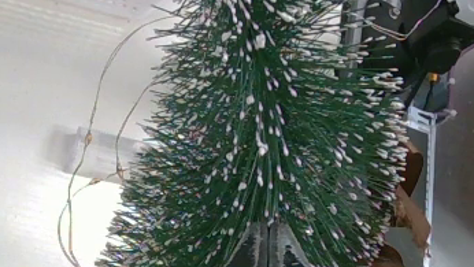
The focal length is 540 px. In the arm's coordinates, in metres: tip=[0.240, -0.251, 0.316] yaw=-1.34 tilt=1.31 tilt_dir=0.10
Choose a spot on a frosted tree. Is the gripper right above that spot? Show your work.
Frosted tree: at (271, 132)
Spot straight below the gripper: (268, 234)
Error right in the picture ≈ -0.009 m
Error up in the picture ≈ 0.020 m
Picture right, in the arm's axes = (cos(yaw), sin(yaw)) = (cos(-1.34), sin(-1.34)) = (0.229, -0.973)
Picture up, in the arm's axes = (-sin(yaw), cos(yaw)) = (0.973, 0.229)
Move = error right · picture right + error up · picture up = -0.009 · (0.229, -0.973) + 0.020 · (0.973, 0.229) = (0.017, 0.013) m
Goal = tip + move = (0.240, -0.251) + (0.017, 0.013) = (0.257, -0.238) m
Length of the move = √(0.017² + 0.013²) = 0.021 m
Lined up (within 0.02 m)? 0.021 ≥ 0.02, so no
